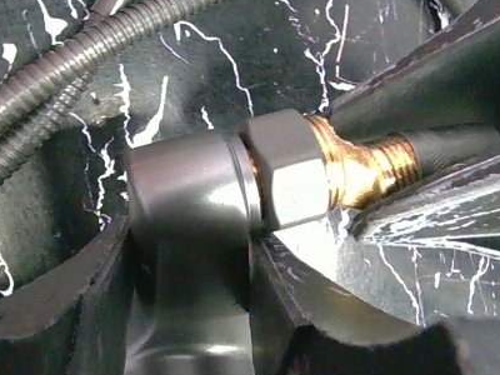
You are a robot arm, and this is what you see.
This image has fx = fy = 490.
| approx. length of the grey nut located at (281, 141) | 3 cm. |
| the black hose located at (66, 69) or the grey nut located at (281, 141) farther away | The black hose. |
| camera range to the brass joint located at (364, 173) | 12 cm. |
